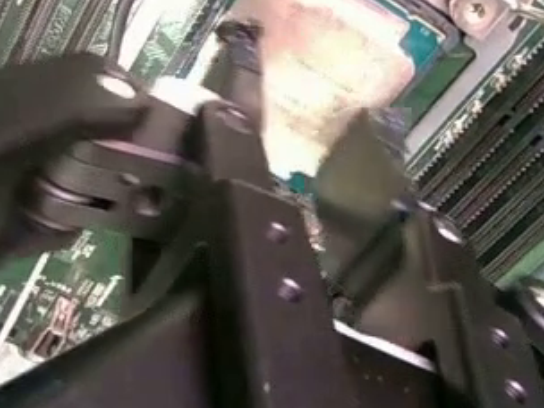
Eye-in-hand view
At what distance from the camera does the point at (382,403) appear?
It's roughly 83 millimetres from the lens.
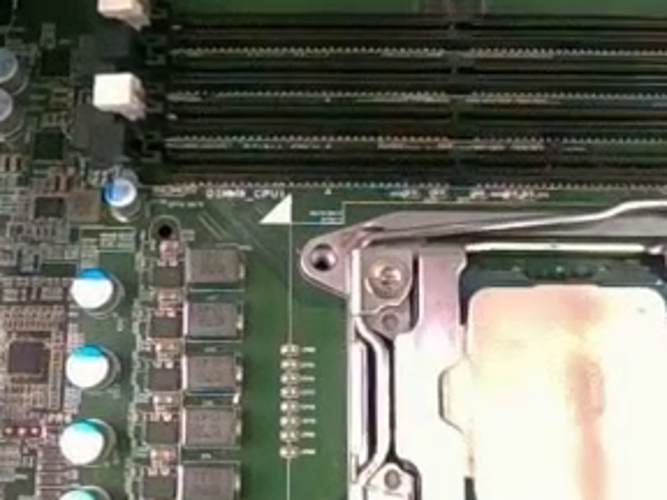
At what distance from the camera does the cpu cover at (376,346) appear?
It's roughly 177 millimetres from the lens.
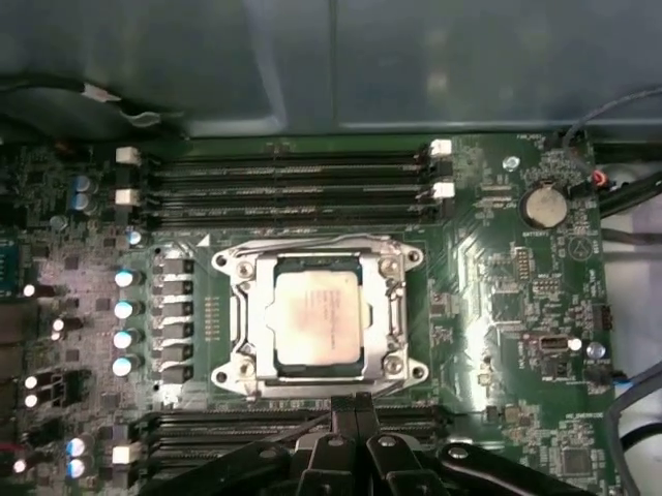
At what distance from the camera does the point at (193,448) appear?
It's roughly 190 millimetres from the lens.
